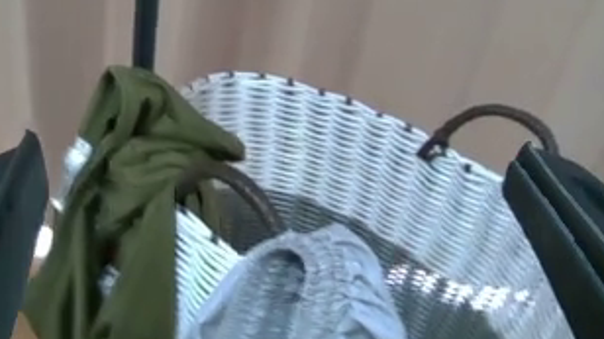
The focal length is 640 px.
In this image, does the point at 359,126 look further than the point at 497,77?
No

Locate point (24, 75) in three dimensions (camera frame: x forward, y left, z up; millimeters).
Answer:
(927, 420, 142)

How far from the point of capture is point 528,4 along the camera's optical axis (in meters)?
0.925

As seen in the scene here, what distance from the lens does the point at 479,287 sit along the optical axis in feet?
2.035

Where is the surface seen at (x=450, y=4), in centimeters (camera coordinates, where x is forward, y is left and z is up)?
(97.4, -21.4, 24.1)

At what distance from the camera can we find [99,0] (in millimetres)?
870

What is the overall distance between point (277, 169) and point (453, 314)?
0.253 meters

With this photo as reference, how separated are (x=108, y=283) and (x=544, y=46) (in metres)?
0.722

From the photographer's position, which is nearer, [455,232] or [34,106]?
[455,232]

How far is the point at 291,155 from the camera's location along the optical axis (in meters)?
0.747

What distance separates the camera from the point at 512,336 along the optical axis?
58.7 cm

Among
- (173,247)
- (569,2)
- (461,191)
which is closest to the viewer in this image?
(173,247)

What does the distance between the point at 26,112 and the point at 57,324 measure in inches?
22.79

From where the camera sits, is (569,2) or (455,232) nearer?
(455,232)

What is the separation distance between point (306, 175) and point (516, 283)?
0.264 m

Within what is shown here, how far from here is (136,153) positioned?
1.567ft

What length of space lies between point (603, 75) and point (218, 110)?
57.7 centimetres

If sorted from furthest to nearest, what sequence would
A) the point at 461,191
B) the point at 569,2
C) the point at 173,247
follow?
1. the point at 569,2
2. the point at 461,191
3. the point at 173,247

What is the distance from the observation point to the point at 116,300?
1.509 feet

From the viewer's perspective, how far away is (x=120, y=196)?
46.8cm

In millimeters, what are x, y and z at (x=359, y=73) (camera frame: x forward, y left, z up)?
(1023, -87, 150)

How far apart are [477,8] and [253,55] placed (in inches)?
13.05

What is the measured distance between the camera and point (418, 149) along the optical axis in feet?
2.185
